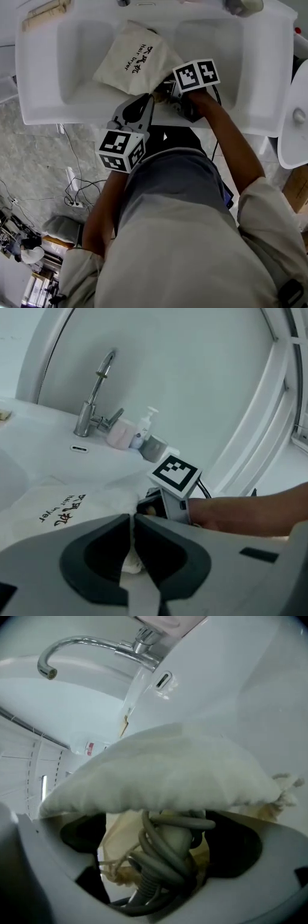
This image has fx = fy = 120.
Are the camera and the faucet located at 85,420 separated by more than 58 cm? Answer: No.
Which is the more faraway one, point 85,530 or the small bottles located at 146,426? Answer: It's the small bottles located at 146,426.
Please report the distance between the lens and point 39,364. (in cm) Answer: Roughly 24.5 cm.
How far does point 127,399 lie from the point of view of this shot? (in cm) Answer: About 51.1 cm.
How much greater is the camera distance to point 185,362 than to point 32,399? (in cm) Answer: About 23.5 cm.
